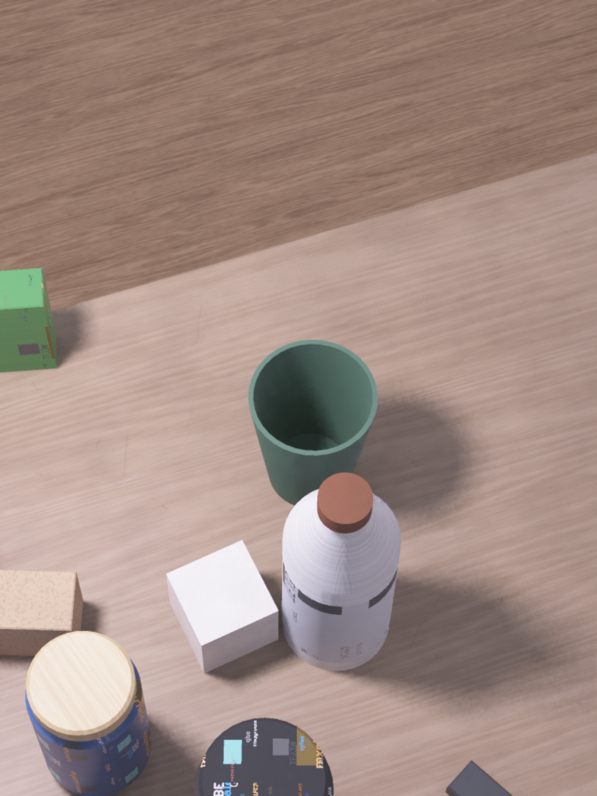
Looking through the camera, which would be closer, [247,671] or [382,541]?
[382,541]

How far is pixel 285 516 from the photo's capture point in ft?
4.056

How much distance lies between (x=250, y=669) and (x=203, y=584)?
0.068 m

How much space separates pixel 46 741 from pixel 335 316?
37.2 centimetres

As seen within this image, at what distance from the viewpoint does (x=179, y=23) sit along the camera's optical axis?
8.027 feet

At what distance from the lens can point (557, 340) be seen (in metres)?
1.296

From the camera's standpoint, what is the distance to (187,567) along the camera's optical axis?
3.826ft

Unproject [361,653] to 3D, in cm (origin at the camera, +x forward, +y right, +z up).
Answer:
(117.2, 3.8, -15.3)

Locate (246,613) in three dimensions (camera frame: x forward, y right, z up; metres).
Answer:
(1.153, -0.031, -0.127)

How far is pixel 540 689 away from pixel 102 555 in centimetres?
28.3

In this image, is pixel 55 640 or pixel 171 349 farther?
pixel 171 349

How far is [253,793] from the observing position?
40.89 inches

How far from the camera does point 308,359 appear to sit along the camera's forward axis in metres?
1.188

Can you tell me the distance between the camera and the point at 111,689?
1.058 meters

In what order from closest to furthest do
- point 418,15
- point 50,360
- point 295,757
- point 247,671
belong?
1. point 295,757
2. point 247,671
3. point 50,360
4. point 418,15

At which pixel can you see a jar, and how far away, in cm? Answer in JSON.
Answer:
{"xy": [89, 713], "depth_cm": 105.2}

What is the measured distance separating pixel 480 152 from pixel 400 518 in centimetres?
119.8

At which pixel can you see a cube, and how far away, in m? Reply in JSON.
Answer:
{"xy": [223, 606], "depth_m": 1.155}

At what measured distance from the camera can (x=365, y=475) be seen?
1250 millimetres
